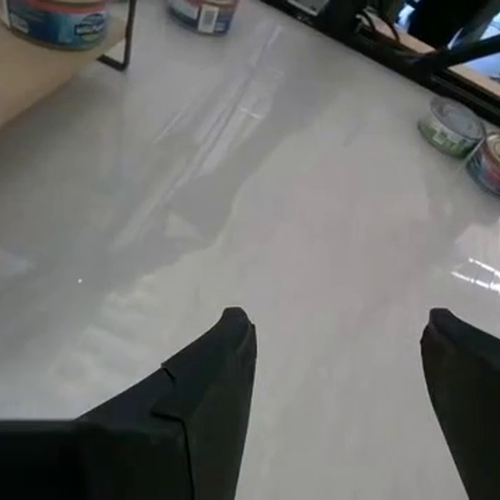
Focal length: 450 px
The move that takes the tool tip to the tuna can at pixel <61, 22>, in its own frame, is 191 mm left, 106 mm up and 285 mm forward.
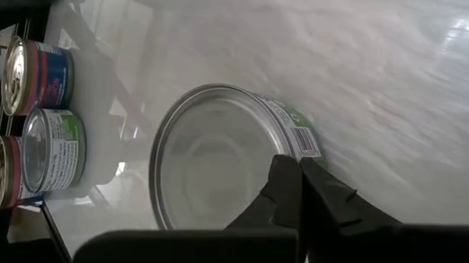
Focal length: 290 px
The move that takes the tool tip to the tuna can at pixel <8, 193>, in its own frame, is 297 mm left, 131 mm down and 169 mm forward.
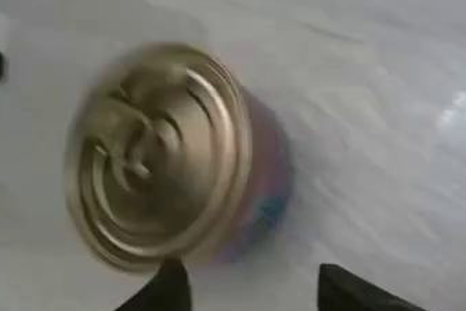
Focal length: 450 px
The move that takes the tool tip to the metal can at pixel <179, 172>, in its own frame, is 23 mm left, 8 mm up and 64 mm forward.
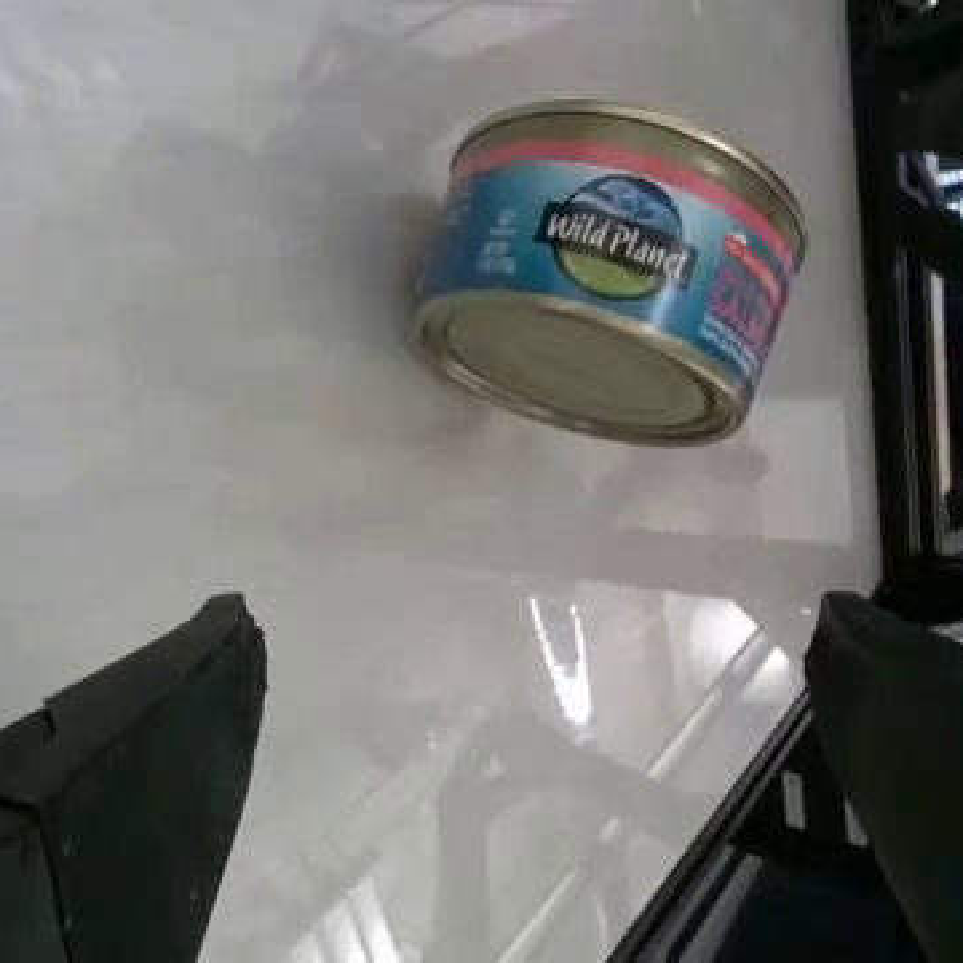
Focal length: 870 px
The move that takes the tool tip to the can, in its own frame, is 22 mm right, 41 mm up and 84 mm forward.
